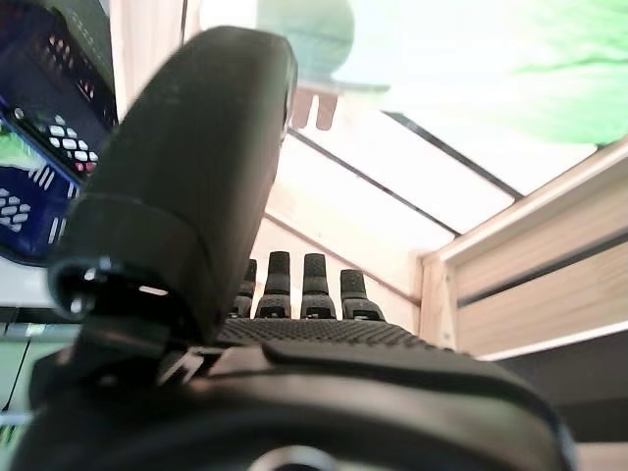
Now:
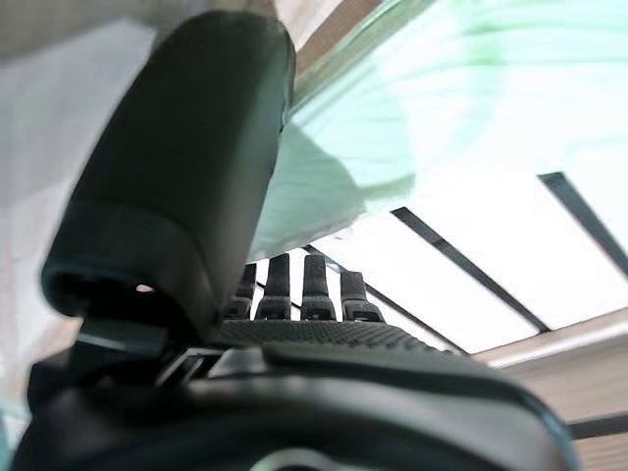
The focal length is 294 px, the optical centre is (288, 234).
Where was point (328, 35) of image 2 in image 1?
out of view
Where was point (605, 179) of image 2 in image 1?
out of view
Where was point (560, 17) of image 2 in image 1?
out of view
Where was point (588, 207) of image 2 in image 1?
out of view
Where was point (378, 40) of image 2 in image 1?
out of view
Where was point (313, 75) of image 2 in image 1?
out of view
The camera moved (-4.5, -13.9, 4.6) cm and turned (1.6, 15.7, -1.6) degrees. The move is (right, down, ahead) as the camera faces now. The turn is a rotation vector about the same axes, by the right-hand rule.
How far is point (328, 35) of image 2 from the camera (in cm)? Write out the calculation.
In image 1: out of view, so can't triangulate
Estimated depth ≈ 12.2 cm
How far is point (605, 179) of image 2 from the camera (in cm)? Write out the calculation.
In image 1: out of view, so can't triangulate
Estimated depth ≈ 15.4 cm
